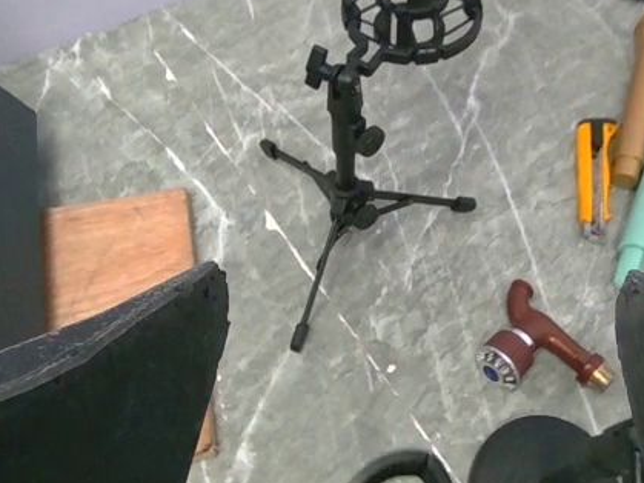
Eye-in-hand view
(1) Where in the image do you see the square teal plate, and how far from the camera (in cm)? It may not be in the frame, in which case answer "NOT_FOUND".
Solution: NOT_FOUND
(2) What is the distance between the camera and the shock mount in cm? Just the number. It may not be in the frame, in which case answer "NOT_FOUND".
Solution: 43.3
